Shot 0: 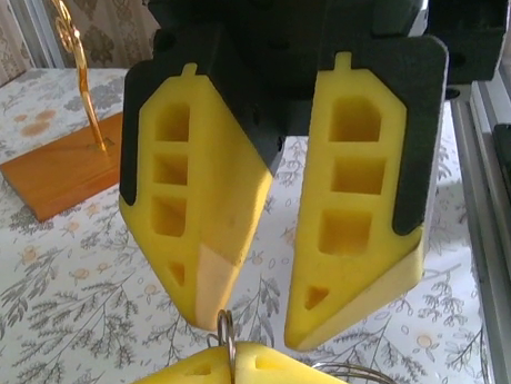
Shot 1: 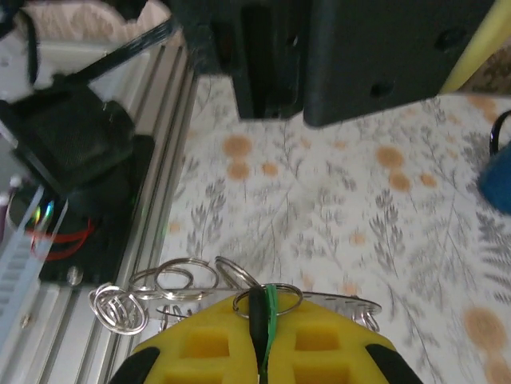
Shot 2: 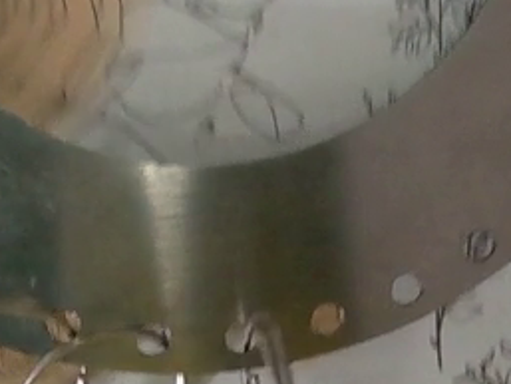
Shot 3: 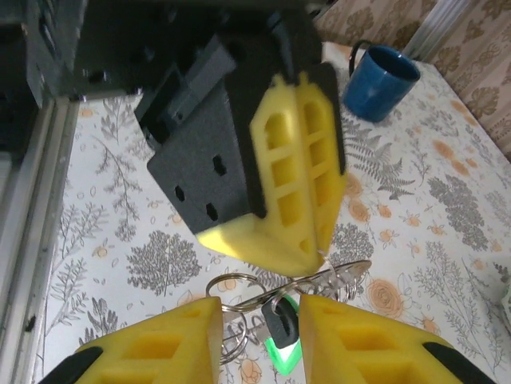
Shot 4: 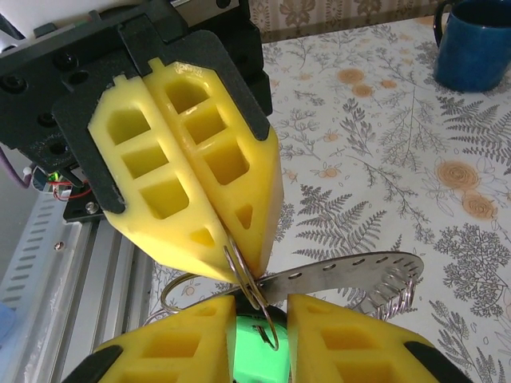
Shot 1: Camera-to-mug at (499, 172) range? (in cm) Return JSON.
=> {"result_cm": 35.6}
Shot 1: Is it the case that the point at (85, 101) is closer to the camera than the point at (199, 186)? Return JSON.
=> {"result": true}
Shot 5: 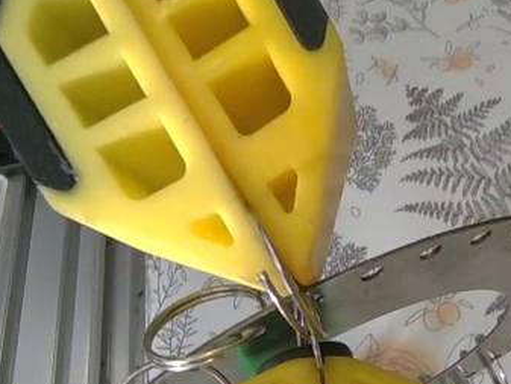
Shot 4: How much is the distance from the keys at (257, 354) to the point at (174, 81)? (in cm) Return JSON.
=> {"result_cm": 9.1}
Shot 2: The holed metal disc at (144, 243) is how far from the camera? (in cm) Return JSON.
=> {"result_cm": 10.2}
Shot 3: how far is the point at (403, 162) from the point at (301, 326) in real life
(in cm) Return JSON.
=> {"result_cm": 44.0}
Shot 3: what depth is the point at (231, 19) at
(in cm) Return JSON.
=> {"result_cm": 8.1}
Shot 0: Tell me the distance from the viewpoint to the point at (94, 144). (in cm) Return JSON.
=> {"result_cm": 50.0}
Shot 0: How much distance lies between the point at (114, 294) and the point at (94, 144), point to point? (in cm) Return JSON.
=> {"result_cm": 22.7}
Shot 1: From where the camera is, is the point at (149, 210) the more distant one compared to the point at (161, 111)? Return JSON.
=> {"result": false}
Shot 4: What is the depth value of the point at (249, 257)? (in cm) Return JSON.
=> {"result_cm": 8.3}
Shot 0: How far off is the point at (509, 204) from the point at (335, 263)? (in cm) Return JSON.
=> {"result_cm": 35.9}
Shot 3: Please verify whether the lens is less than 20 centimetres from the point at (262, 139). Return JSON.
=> {"result": true}
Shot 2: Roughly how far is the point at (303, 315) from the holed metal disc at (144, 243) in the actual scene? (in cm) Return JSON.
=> {"result_cm": 2.4}
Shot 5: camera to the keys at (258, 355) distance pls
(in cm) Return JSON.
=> {"result_cm": 11.5}
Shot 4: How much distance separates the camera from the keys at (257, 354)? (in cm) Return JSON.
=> {"result_cm": 10.4}
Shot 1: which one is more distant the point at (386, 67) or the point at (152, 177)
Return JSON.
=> {"result": "point at (152, 177)"}
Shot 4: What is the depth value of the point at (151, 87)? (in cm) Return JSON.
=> {"result_cm": 8.9}
